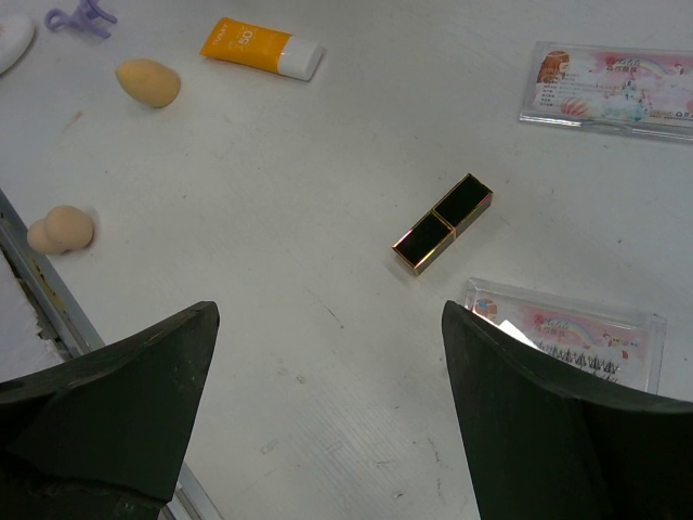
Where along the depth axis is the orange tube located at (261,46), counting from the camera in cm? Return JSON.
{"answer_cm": 36}
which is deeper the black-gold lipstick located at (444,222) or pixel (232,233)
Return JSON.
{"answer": "pixel (232,233)"}
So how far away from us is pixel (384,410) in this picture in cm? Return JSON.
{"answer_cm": 29}
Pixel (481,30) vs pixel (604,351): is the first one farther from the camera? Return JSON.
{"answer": true}
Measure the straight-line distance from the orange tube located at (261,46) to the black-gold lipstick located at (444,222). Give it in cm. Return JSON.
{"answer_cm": 23}
